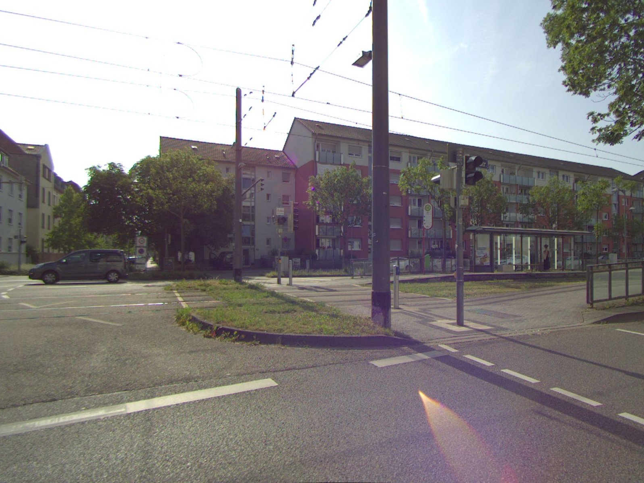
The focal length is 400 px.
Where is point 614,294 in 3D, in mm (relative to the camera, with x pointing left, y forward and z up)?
(-7221, 9386, -1255)

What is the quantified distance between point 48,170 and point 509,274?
6671 cm

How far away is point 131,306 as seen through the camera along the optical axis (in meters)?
10.4

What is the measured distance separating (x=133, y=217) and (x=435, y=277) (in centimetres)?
2518

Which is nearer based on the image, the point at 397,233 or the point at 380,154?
the point at 380,154

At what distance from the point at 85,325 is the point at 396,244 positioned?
4304 centimetres

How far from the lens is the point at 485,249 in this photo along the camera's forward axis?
2250 cm

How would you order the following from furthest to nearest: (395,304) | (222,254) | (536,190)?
(536,190), (222,254), (395,304)

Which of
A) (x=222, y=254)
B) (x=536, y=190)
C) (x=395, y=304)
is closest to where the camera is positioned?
(x=395, y=304)

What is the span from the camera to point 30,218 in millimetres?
55295

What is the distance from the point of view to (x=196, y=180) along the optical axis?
33222mm

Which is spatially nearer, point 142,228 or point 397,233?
point 142,228

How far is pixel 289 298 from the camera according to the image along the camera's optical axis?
11072mm

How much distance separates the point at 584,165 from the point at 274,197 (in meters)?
51.6

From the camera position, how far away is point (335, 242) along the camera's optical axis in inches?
1791

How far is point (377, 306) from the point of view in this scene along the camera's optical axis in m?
6.85

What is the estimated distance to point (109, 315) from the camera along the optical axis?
908 cm

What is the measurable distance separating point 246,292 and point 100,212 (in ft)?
87.2

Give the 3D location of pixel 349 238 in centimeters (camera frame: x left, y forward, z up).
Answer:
(-303, 4257, 33)

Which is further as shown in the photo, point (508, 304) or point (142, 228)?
point (142, 228)

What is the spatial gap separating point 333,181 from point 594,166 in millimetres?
57003

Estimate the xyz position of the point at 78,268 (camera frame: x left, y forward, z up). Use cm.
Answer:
(1253, 2126, -135)

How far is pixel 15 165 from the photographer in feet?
180
